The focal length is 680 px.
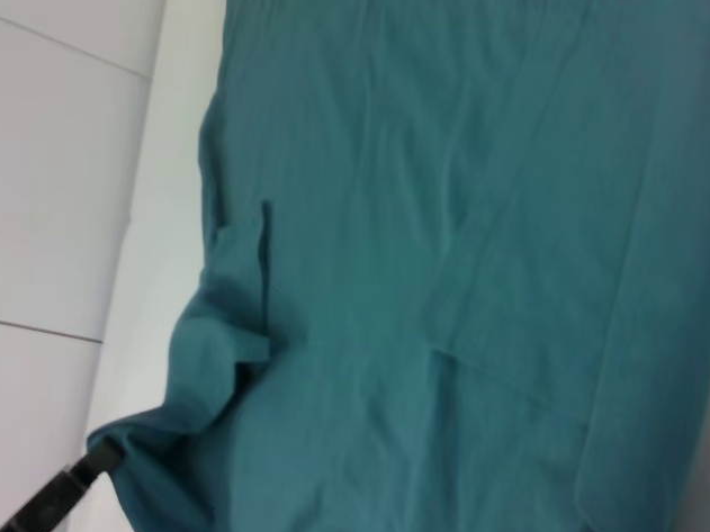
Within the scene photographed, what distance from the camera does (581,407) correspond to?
0.769ft

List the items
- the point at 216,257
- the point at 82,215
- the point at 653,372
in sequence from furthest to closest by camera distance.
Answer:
1. the point at 82,215
2. the point at 216,257
3. the point at 653,372

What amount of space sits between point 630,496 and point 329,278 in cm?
22.5

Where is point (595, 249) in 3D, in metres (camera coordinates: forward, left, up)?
(0.245, -0.086, 0.006)

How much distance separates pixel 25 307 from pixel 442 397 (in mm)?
712

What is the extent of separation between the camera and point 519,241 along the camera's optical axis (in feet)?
0.911

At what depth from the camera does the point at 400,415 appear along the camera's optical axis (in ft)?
1.027

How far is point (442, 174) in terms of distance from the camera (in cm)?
33.4

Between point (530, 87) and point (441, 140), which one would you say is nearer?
point (530, 87)

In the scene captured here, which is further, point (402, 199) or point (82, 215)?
point (82, 215)

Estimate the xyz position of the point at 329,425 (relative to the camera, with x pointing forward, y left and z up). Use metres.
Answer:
(0.361, 0.014, -0.085)

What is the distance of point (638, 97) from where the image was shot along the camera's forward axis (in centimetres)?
24.5

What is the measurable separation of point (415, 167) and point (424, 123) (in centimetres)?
2.4

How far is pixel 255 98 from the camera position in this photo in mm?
589

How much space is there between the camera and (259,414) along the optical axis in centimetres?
43.3

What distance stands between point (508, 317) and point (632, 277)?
0.182 ft

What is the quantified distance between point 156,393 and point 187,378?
0.193m

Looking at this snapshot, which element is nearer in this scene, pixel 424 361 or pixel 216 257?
pixel 424 361

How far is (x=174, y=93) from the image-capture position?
33.63 inches

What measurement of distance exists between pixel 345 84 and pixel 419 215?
14.7 cm

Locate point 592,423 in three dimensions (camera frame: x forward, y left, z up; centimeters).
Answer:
(23.0, -8.0, -5.3)

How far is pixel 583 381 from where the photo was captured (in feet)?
0.774

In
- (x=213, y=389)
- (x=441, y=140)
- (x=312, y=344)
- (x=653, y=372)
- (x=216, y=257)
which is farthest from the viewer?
(x=216, y=257)
